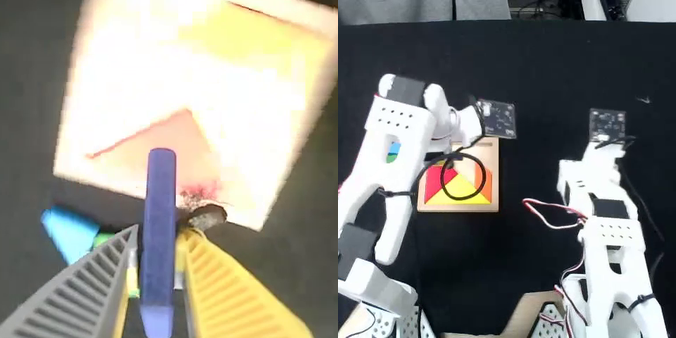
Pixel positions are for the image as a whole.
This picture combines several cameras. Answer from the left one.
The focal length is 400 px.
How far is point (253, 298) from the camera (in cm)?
9.6
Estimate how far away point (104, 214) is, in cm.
24.8
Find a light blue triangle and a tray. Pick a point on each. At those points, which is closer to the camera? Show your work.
Light blue triangle: pixel (68, 230), depth ~ 24.5 cm
Tray: pixel (109, 101), depth ~ 21.5 cm
Compare the depths: 21.5 < 24.5
Closer: tray
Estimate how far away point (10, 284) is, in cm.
28.1
